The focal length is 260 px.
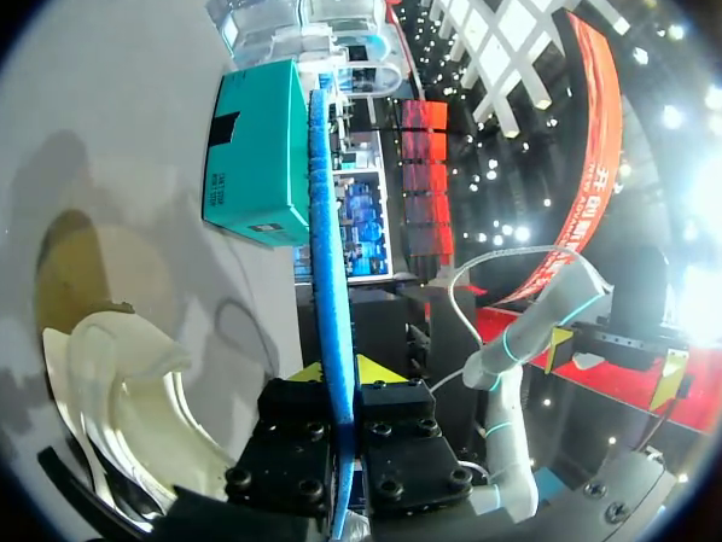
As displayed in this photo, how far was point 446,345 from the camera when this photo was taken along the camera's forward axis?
2.535 meters

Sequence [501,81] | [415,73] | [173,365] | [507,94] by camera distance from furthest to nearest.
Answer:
[415,73] → [507,94] → [501,81] → [173,365]

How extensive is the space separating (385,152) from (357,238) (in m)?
2.437

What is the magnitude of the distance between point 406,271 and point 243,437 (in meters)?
6.777

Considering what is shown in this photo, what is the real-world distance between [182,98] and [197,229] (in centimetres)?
19.9

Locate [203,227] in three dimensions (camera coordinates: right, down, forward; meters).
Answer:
(-0.237, -0.064, 0.329)

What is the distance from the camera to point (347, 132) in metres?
6.016

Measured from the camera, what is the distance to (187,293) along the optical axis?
282 mm

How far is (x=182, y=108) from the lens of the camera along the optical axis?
23.4 centimetres

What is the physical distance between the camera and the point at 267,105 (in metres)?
0.324

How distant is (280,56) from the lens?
3.745 m

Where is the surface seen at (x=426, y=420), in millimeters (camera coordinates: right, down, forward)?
(20, 45, 65)

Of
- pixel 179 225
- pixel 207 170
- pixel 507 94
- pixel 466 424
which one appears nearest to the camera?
pixel 179 225

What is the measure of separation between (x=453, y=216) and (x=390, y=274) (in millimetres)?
2373

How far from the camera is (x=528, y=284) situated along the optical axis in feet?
14.148

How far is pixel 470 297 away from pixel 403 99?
6.027 meters

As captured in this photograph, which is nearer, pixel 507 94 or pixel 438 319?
pixel 438 319

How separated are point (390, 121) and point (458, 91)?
7.957 feet

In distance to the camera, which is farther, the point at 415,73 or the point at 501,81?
the point at 415,73

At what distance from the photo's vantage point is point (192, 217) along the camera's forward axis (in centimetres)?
29.9

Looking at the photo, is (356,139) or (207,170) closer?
(207,170)

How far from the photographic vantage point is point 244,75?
32.4cm

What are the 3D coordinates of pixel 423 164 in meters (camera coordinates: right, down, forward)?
(1.687, -2.861, 6.354)
